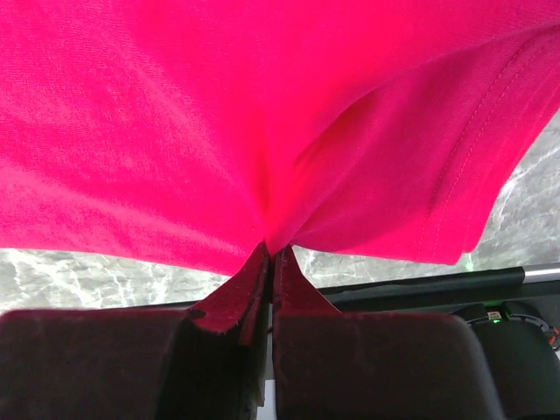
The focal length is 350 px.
**the depth at pixel [324, 294]?
[A] 8.3 inches
[B] 12.3 inches**
A

**What is the depth value of pixel [169, 304]?
[A] 8.6 inches
[B] 4.2 inches**
A

**Compute the depth of pixel [543, 80] in camera coordinates.
[A] 6.6 inches
[B] 3.3 inches
[C] 4.7 inches
[D] 2.3 inches**
C

**dist pixel [324, 294] to pixel [462, 161]?
[A] 4.4 inches
[B] 6.3 inches**
A

**Answer this for the image: pixel [380, 307] closer to the camera than pixel [458, 82]?
[A] No
[B] Yes**
A

**How much distance separates the camera from pixel [408, 176]?
[A] 12.0 inches
[B] 55.3 inches
[C] 5.6 inches
[D] 25.8 inches**
C

